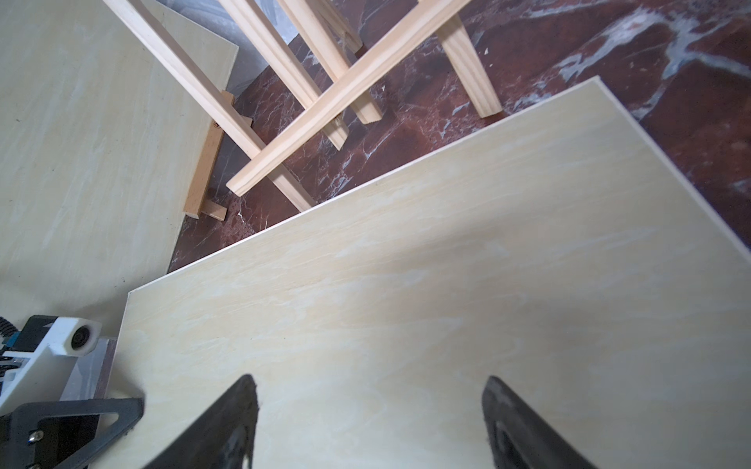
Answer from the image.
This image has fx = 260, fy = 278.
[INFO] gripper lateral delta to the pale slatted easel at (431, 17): 3.3 cm right.
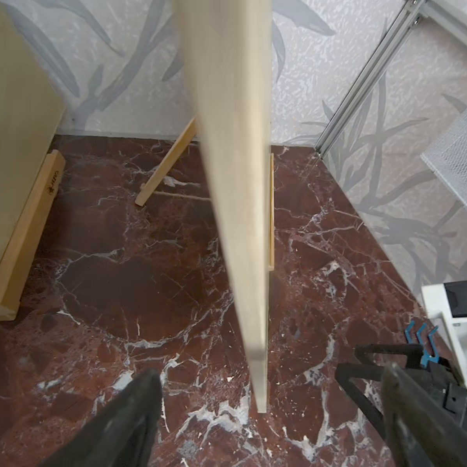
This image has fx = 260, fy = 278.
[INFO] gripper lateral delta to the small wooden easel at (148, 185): 17.9 cm left.
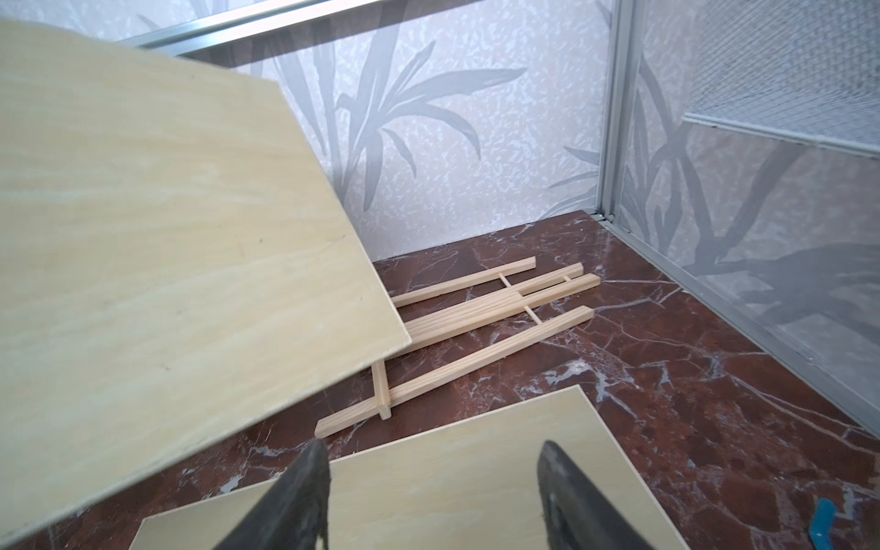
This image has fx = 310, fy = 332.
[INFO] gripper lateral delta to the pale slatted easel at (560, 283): 18.9 cm right.
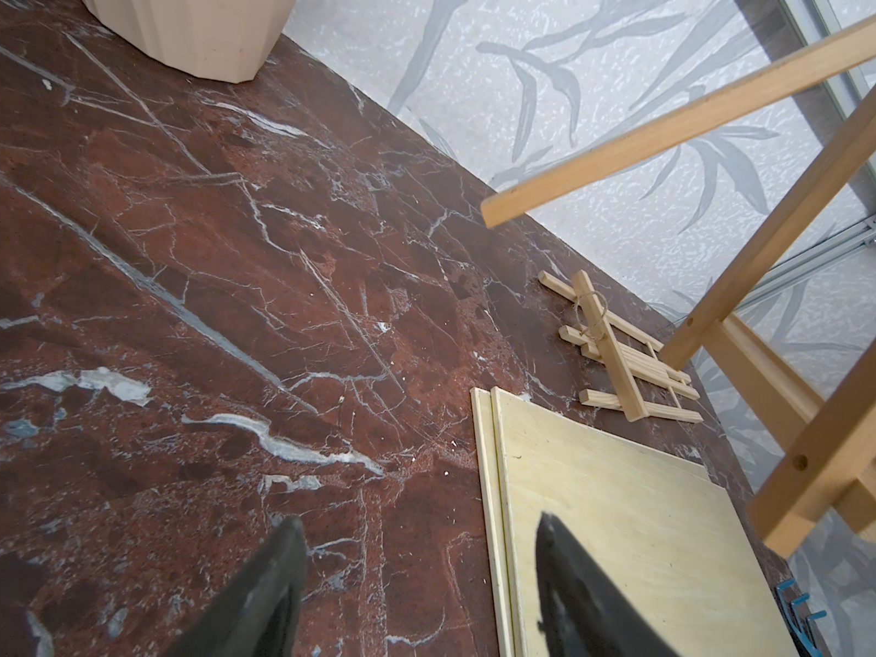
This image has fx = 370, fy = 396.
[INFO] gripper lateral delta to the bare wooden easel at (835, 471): 18.8 cm right.
